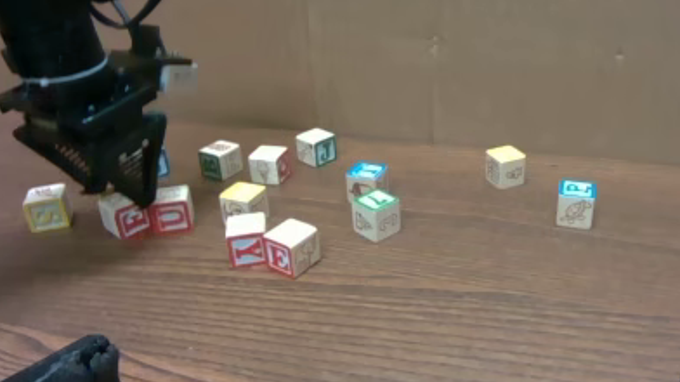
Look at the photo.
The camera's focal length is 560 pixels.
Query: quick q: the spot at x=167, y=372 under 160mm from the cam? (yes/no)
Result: no
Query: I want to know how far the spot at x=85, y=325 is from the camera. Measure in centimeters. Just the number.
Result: 41.3
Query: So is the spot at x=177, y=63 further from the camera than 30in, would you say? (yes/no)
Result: no
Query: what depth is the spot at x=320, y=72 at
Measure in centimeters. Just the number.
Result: 65.9
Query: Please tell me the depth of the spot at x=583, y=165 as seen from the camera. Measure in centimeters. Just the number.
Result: 55.7
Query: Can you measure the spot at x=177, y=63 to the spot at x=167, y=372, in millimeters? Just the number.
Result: 254
